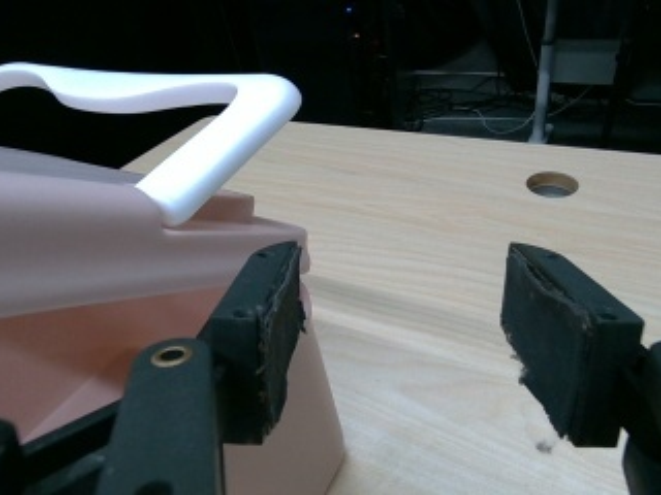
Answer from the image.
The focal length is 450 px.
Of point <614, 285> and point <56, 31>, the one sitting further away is point <56, 31>.
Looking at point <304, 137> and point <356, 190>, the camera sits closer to point <356, 190>.
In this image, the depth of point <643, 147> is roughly 1.56 meters.
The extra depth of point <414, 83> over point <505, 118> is 0.30 meters.
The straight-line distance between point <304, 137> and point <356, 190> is 0.17 meters.
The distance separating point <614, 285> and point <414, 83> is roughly 2.07 meters.
